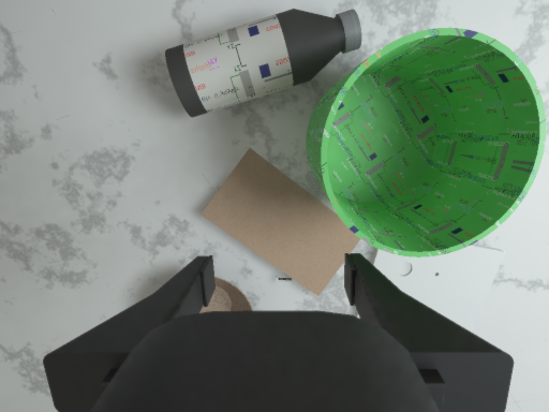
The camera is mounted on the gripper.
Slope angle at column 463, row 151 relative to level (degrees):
87 degrees
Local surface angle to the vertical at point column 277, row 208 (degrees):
80 degrees
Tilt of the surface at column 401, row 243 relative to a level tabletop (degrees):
88 degrees
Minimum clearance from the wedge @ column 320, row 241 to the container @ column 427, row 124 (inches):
0.5 in
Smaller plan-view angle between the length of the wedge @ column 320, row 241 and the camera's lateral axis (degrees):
38 degrees
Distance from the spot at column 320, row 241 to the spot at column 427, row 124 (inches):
6.0 in
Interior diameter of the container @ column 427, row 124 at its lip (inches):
5.2 in
